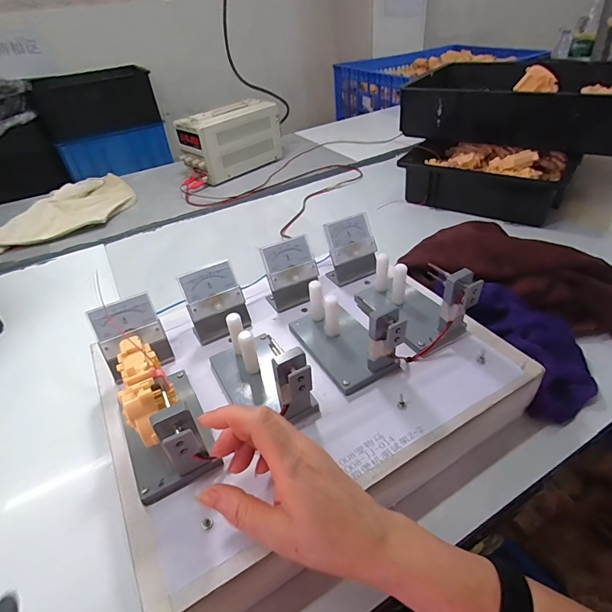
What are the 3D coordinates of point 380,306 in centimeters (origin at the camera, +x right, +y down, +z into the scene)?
(9.6, 0.1, 49.6)

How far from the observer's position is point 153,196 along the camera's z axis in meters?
0.992

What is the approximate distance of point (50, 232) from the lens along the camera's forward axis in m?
0.853

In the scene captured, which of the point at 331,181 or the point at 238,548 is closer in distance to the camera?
the point at 238,548

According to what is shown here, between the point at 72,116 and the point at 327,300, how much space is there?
188.3cm

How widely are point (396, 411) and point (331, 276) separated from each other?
22.6 centimetres

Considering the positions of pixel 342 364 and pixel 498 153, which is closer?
pixel 342 364

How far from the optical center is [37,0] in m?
1.730

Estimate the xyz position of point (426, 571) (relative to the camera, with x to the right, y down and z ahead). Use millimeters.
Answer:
(76, 168, 244)

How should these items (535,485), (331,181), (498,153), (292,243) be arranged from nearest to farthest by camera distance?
(535,485) → (292,243) → (498,153) → (331,181)

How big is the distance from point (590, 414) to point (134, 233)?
0.849 m

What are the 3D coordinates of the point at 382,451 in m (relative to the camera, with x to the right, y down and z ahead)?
(0.065, 0.124, 0.331)

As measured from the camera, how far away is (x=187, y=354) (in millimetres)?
440

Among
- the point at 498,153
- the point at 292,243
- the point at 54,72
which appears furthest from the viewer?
the point at 54,72

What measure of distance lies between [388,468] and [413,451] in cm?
2.8

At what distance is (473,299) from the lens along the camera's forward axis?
0.383m

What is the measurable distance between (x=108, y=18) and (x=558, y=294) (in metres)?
2.227

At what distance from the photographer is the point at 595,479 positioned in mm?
838

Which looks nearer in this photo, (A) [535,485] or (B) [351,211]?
(A) [535,485]

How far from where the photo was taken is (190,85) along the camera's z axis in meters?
2.041

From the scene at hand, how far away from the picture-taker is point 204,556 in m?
0.278

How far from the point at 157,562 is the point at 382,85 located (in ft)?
6.125

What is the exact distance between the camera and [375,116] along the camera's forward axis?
5.901 ft
